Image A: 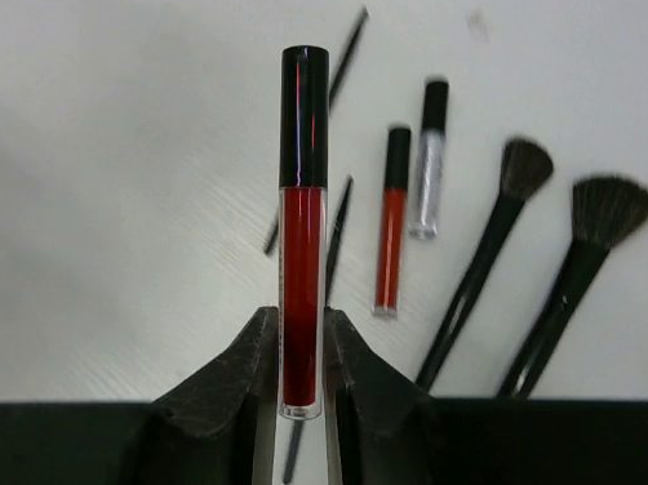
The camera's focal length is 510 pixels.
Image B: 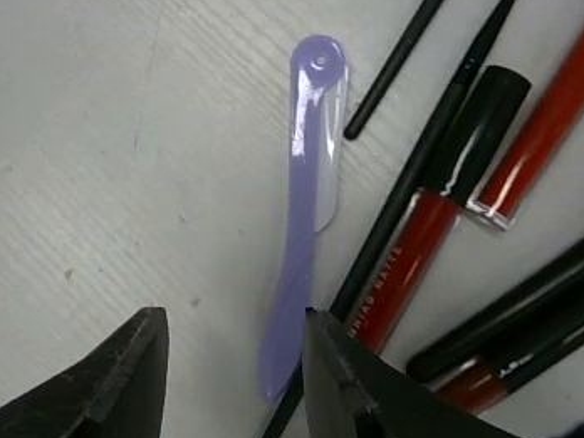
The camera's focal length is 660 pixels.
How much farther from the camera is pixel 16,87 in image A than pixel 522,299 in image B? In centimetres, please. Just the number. 11.6
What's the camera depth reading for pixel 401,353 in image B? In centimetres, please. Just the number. 19.3
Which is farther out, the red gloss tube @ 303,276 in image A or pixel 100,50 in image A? pixel 100,50 in image A
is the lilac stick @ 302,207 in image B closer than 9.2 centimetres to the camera no
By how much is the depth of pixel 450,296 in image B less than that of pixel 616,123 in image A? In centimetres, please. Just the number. 9.5
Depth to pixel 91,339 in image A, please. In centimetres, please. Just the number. 26.1
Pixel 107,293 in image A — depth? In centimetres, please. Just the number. 26.7
